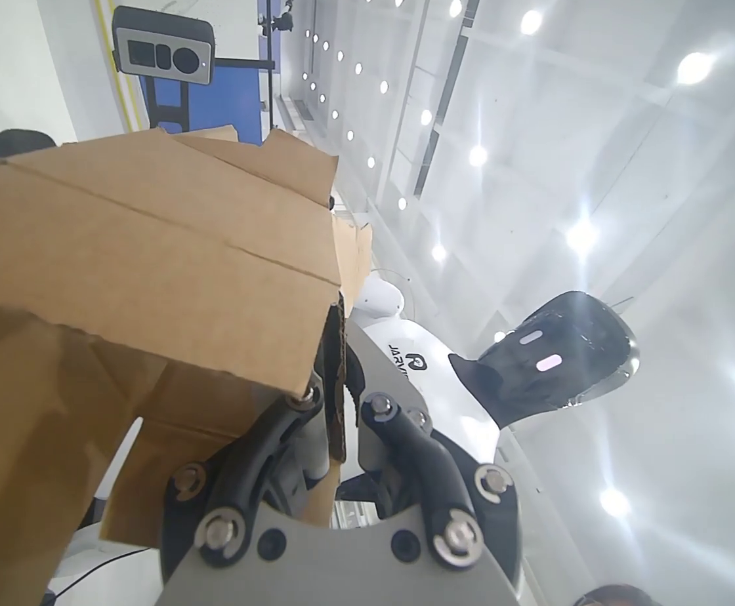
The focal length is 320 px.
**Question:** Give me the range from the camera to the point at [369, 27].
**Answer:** Approximately 5.08 m.

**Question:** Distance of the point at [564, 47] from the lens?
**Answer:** Approximately 3.39 m.

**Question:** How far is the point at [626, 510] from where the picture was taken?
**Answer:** Approximately 3.53 m.

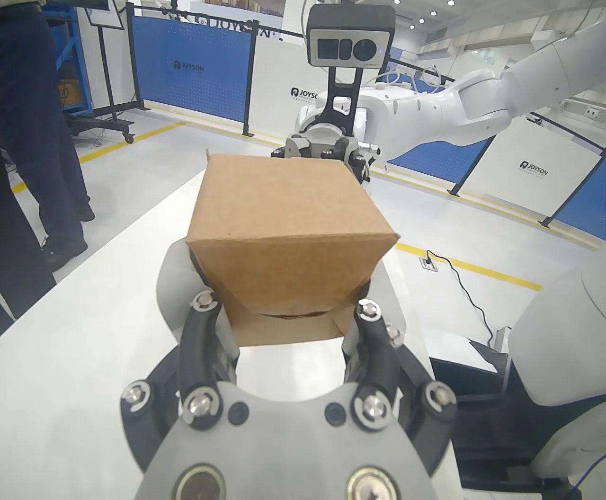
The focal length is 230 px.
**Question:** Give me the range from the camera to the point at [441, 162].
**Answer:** Approximately 2.83 m.

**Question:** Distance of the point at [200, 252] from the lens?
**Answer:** Approximately 0.08 m.

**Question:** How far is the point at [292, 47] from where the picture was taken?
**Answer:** Approximately 2.32 m.

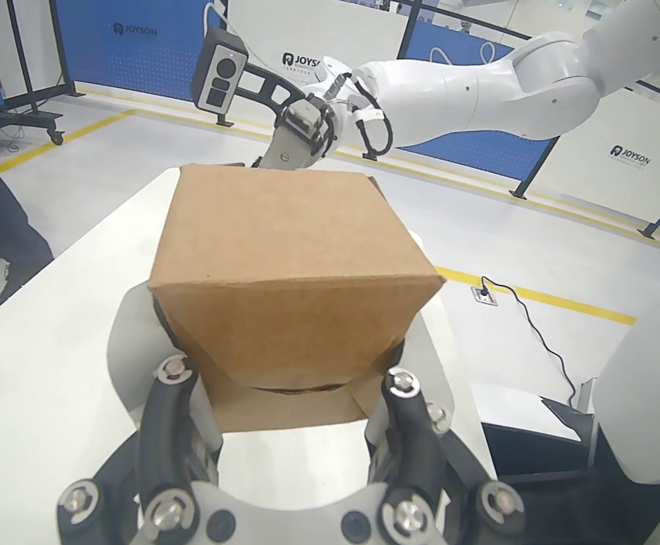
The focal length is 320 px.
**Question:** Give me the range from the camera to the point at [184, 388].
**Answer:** Approximately 0.08 m.

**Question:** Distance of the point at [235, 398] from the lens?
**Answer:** Approximately 0.11 m.

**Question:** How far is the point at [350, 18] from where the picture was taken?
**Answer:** Approximately 2.51 m.

